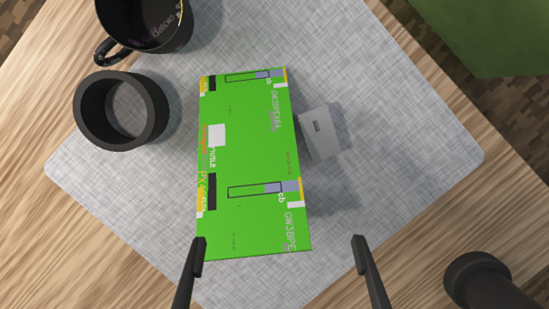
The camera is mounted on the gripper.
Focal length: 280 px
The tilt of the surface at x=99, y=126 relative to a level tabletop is 90°.
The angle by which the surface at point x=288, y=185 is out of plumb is 52°.
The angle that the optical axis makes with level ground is 77°.
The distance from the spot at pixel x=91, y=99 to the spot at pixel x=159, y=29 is 11.8 centimeters.
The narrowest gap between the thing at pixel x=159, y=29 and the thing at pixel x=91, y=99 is 0.4 centimeters.
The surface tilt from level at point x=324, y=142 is 0°.
